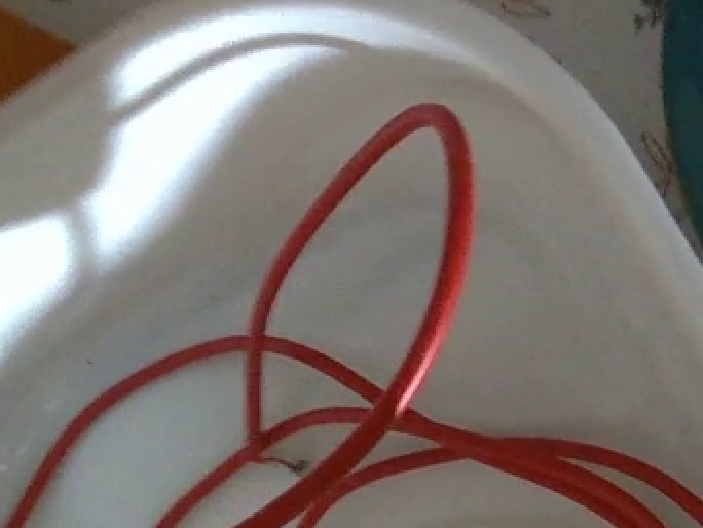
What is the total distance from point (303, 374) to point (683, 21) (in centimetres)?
10.4

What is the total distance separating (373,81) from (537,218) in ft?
0.159

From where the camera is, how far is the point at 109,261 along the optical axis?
0.505 feet

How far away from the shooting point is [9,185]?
0.401ft

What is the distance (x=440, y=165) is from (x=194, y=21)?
5.6cm

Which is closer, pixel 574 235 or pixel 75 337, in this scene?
pixel 574 235

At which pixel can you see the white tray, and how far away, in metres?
(112, 165), 0.126 metres

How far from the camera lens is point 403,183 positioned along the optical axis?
152 millimetres

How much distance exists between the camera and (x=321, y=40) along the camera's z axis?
10.5 centimetres

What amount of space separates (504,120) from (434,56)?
1.2 cm

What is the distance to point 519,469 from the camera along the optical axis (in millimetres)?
145

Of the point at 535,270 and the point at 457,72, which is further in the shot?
the point at 535,270

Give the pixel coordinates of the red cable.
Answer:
[461, 216]

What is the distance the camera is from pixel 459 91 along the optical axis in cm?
10.3

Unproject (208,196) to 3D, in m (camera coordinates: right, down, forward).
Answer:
(-0.024, -0.011, 0.143)

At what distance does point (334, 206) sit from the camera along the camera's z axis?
15.0cm

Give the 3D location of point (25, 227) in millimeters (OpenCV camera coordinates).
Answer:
(-50, -5, 133)

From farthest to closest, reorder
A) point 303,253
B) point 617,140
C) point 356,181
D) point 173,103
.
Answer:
point 303,253 → point 356,181 → point 173,103 → point 617,140

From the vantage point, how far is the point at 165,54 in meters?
0.108
